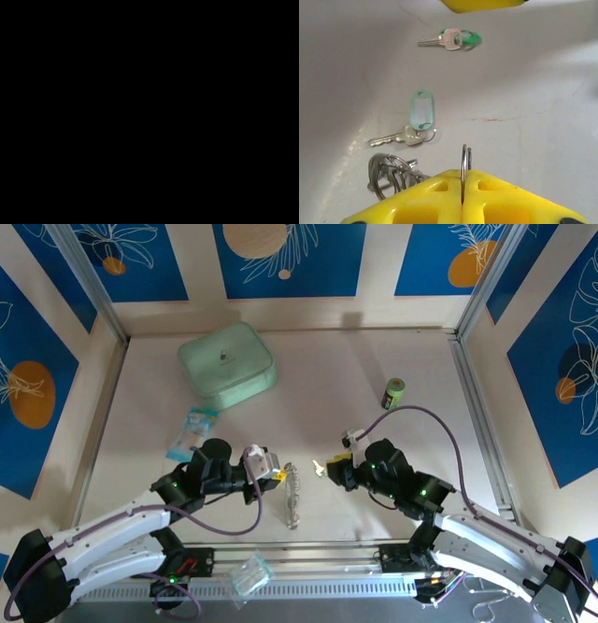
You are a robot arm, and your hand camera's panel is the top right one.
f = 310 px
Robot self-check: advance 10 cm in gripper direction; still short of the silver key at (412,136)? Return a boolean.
true
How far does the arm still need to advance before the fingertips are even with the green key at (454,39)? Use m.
Close to 0.270 m.
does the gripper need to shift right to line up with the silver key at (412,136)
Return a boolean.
false
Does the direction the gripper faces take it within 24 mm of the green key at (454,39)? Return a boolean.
false
